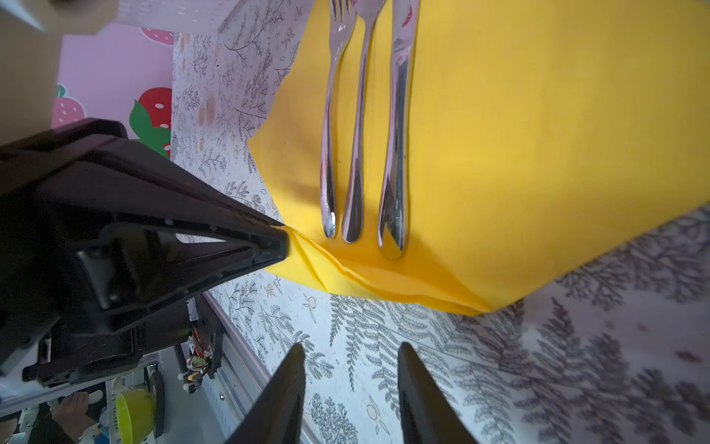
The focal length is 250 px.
the knife side relative to gripper (left/right) = right
gripper advance to level with the fork seen at <344, 16> (centimeters) = 13
gripper centering move for the fork seen at <344, 16> (centimeters; count right and up as positive) = [+0, +12]
vertical error from the tool axis to the knife, wrist view (centimeters; positive means up) = +3
